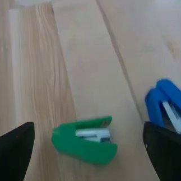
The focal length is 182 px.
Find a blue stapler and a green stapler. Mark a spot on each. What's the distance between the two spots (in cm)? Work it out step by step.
Blue stapler: at (175, 107), depth: about 11.4 cm
Green stapler: at (84, 140), depth: about 10.8 cm
Gap across the image: about 6.1 cm
Depth gap = 11.4 - 10.8 = 0.6 cm
Total distance = sqrt(gap across the image^2 + depth gap^2) = sqrt(6.1^2 + 0.6^2) = 6.1 cm
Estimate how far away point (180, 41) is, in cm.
15.3
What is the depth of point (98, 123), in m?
0.118
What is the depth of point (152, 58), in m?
0.147
